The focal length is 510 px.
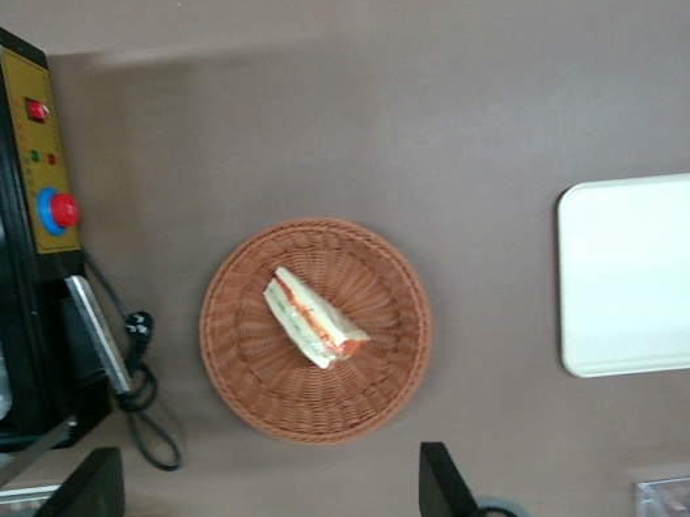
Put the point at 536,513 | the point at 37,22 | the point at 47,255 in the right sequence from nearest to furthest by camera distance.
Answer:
the point at 47,255 → the point at 37,22 → the point at 536,513

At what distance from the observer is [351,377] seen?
0.687m

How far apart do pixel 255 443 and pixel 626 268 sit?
0.566 metres

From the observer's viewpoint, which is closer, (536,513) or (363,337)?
(363,337)

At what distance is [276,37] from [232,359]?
0.423 meters

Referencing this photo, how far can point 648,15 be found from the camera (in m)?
0.670

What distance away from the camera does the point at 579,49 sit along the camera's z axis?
67.2 centimetres

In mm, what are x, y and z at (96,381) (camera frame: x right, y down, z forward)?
(-330, 163, 660)

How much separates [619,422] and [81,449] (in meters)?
0.767

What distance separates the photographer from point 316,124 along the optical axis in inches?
26.52

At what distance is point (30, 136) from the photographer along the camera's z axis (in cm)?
57.7

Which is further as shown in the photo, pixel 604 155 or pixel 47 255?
pixel 604 155

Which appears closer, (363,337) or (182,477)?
(363,337)

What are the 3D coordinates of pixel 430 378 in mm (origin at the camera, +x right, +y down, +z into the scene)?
(118, 168, 703)

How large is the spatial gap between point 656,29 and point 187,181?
0.642m

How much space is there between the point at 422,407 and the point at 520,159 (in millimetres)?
364

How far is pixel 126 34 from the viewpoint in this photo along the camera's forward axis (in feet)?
2.168

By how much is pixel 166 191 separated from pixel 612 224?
0.599 m

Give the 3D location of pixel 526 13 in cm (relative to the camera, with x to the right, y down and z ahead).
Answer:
(23.4, -31.5, 66.7)

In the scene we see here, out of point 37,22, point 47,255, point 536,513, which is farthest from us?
point 536,513

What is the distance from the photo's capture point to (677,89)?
2.223 ft

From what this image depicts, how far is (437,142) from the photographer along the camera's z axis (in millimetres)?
678

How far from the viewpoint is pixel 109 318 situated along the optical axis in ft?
2.254
